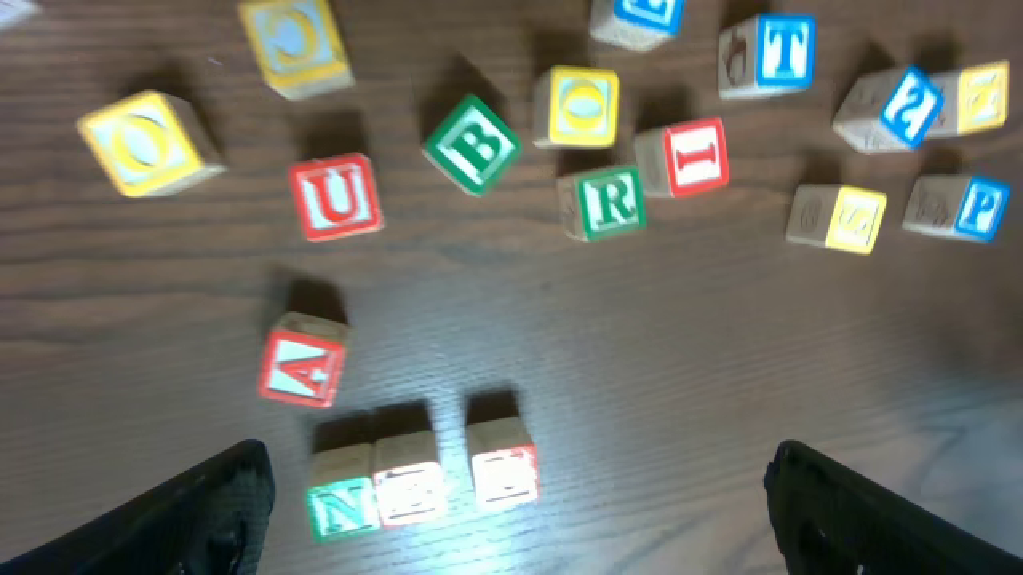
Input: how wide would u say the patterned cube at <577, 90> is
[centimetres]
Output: 3.5
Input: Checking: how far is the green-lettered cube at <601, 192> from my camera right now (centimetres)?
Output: 22.6
